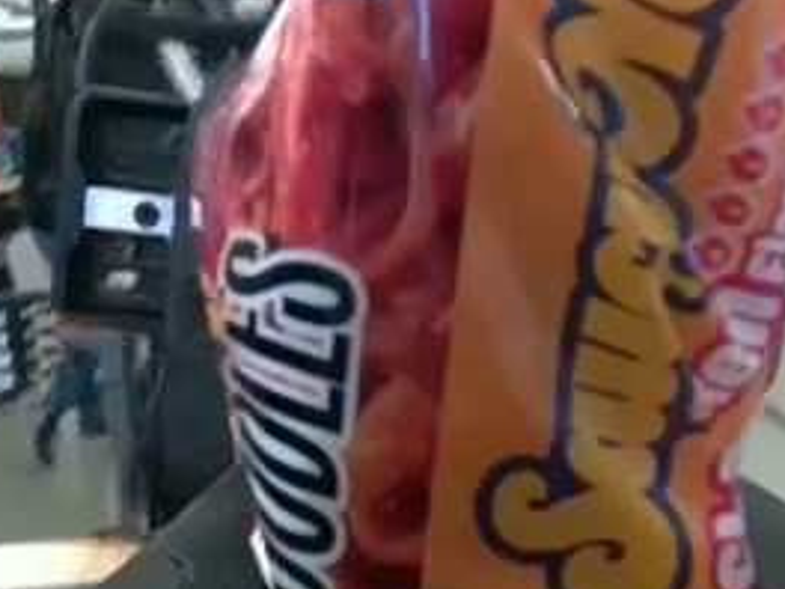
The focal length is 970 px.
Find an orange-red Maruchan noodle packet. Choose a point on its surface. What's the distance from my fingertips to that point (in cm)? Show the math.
Where the fingertips would meet: at (426, 472), depth ≈ 10.9 cm
Orange-red Maruchan noodle packet: at (498, 141), depth ≈ 6.5 cm
Forward = object depth − fingertip depth = 6.5 − 10.9 = -4.4 cm
Right of the fingertips ≈ 0.1 cm
Down from the fingertips ≈ -3.0 cm
Distance = √(forward² + right² + down²) = √((-4.4)² + 0.1² + (-3.0)²) = 5.3 cm
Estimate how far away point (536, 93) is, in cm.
6.5
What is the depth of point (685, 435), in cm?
6.6
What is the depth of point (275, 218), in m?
0.068
